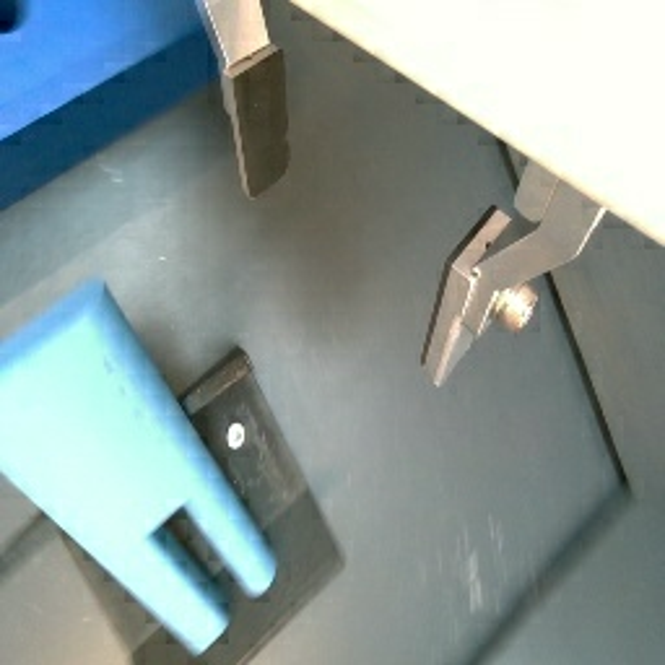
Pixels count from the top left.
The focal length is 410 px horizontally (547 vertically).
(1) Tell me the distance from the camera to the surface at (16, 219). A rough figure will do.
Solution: 213 mm.
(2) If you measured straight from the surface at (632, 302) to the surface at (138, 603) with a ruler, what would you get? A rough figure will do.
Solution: 338 mm.
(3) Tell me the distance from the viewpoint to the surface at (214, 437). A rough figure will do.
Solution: 231 mm.
